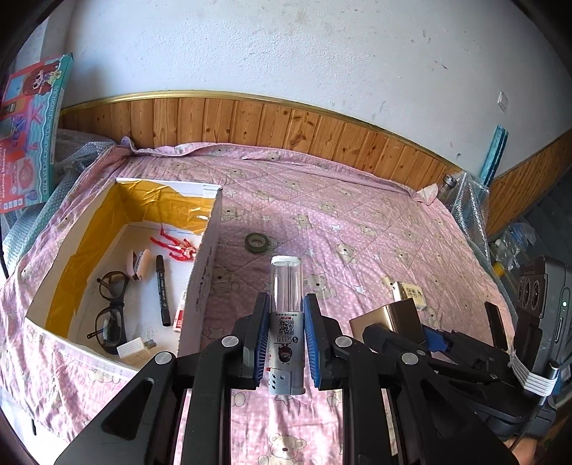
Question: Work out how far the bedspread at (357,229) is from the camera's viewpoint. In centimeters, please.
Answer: 55.8 centimeters from the camera.

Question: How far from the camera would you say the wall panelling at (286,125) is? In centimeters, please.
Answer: That's 63.7 centimeters.

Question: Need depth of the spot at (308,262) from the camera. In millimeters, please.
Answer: It's about 434 millimeters away.

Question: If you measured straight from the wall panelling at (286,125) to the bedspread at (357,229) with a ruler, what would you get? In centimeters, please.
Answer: Straight line: 39.8 centimeters.

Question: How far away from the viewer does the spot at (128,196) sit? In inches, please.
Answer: The spot at (128,196) sits about 13.3 inches away.

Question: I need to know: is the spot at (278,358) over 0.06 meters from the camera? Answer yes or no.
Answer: Yes.

